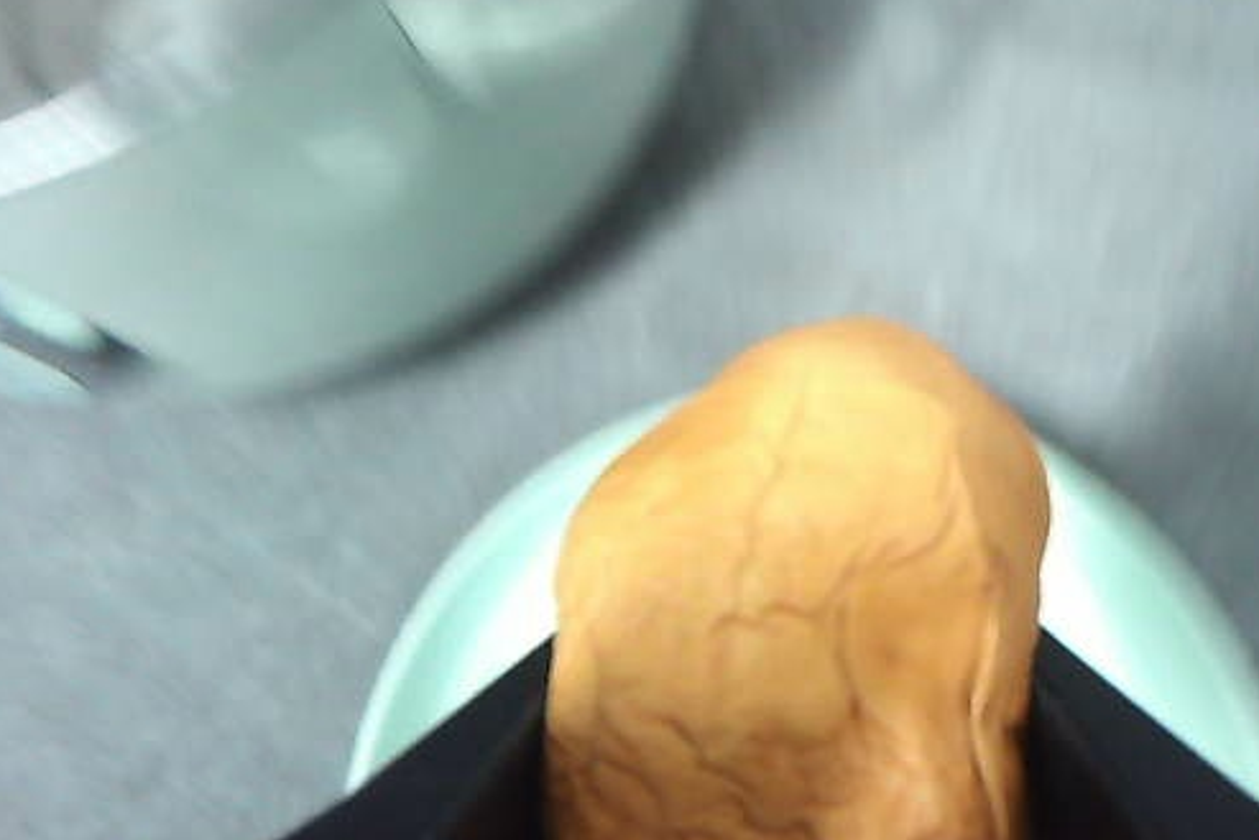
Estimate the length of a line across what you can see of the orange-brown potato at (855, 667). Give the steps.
Physical size ≈ 3.9 cm
Edges: (555, 657), (1027, 673)
Size in the image = √((1027 - 555)² + (673 - 657)²) = 472 px
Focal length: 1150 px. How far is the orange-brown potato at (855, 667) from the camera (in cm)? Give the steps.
Depth = focal length × physical size / size in the image = 1150 × 3.9 / 472 = 9.5 cm
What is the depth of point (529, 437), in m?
0.30
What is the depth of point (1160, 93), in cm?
29.8
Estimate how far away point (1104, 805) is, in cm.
9.0
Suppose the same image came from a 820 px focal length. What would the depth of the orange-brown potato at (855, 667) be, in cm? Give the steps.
Depth = focal length × physical size / size in the image = 820 × 3.9 / 472 = 6.8 cm
